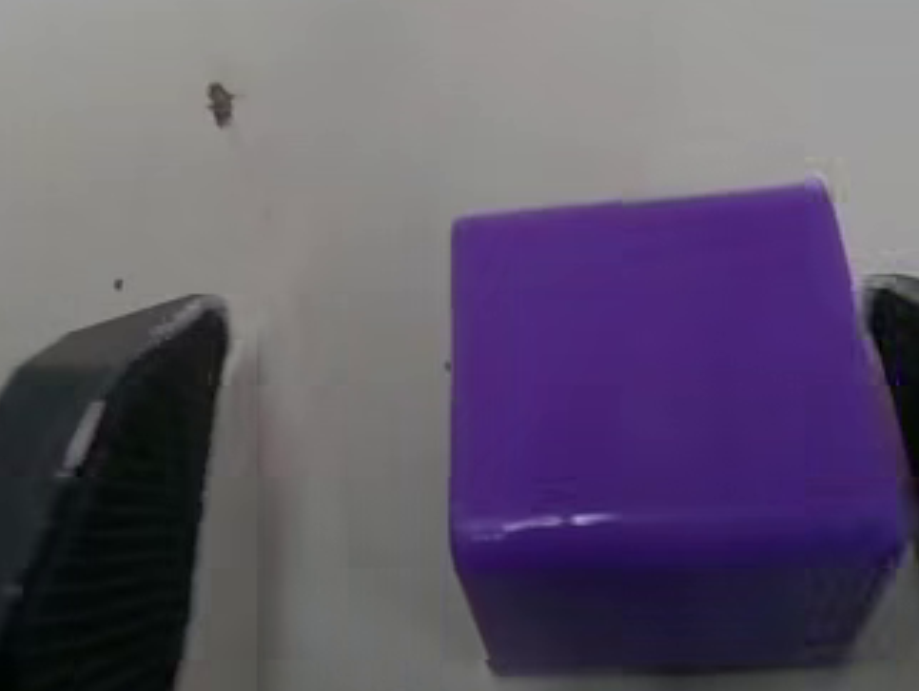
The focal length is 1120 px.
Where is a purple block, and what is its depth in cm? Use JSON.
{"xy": [663, 415], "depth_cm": 7.8}
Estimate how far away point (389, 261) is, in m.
0.118
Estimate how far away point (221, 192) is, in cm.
12.7
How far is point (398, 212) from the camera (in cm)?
12.2
